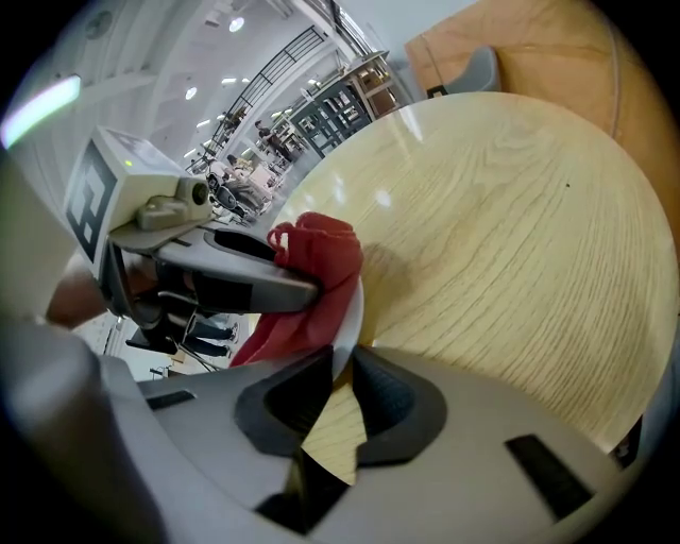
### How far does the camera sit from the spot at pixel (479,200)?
Around 96 millimetres.

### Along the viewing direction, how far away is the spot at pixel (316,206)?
The camera is 255 millimetres from the spot at pixel (316,206).

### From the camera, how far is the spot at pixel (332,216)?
Around 209 millimetres.

